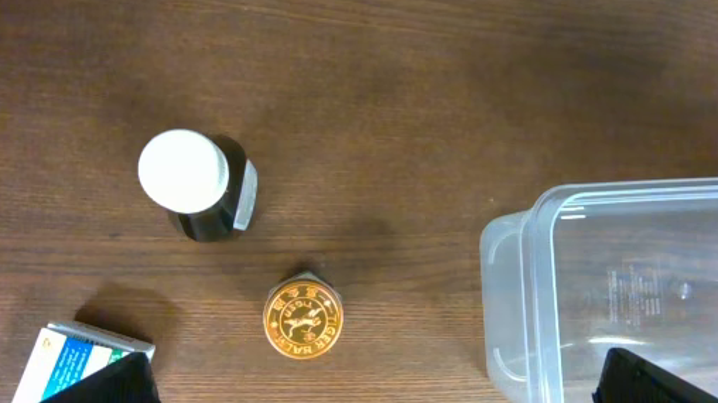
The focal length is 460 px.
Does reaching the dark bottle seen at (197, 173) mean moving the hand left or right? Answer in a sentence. With the gripper as reference, the dark bottle seen at (197, 173) sits to the left.
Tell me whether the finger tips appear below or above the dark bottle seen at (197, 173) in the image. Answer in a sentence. The finger tips appear below the dark bottle seen at (197, 173) in the image.
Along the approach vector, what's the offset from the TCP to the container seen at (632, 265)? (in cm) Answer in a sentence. Looking down the gripper's axis, the fingertips are behind the container seen at (632, 265) by 20.0 centimetres.
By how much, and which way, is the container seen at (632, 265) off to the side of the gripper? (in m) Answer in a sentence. The left-right offset of the container seen at (632, 265) with respect to the end effector is 0.175 metres right.
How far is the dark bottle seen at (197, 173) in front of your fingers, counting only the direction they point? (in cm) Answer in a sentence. The approach depth from the fingertips to the dark bottle seen at (197, 173) is about 8.7 centimetres.
